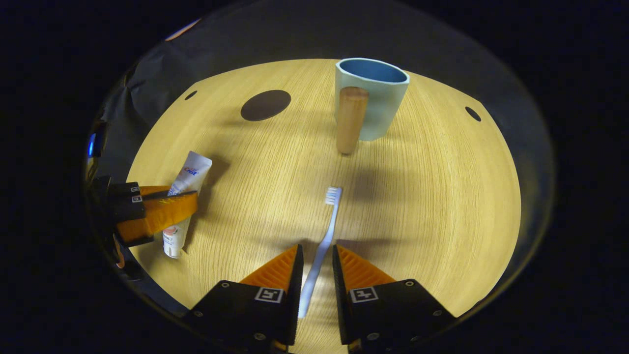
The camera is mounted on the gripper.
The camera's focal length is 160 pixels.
If I drew a straight line from point (264, 128) to point (443, 162), how long would it be (centimeters)? A rough figure will do. Write numbers in words.
Thirty-one centimetres.
Need the farther of point (222, 211) and point (309, 95) from the camera.
Point (309, 95).
What's the z-distance of point (393, 191) from the camera (centimeters)? A rough figure will do. Write numbers in words.
Nineteen centimetres.
Can you tell if point (443, 162) is more than 30 centimetres away from the camera? (yes/no)
No.
Is the camera closer to point (287, 88) than to point (264, 128)? (yes/no)
No.
In three-dimensional space, how far apart are point (287, 88) and point (222, 211) (centimeters)? A rough figure will do. Write numbers in words.
Twenty-nine centimetres.
